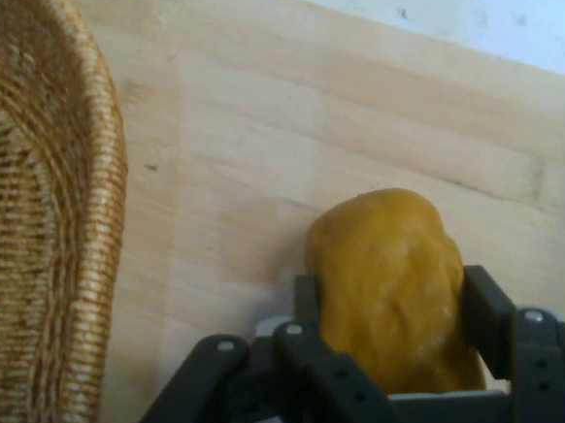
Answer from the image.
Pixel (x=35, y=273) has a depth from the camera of 24.3 centimeters.
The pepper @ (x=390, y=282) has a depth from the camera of 17.0 centimeters.
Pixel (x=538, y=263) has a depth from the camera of 25.0 centimeters.
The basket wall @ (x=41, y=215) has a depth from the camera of 25.2 centimeters.
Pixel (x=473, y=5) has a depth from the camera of 29.5 centimeters.
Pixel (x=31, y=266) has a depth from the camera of 24.3 centimeters.
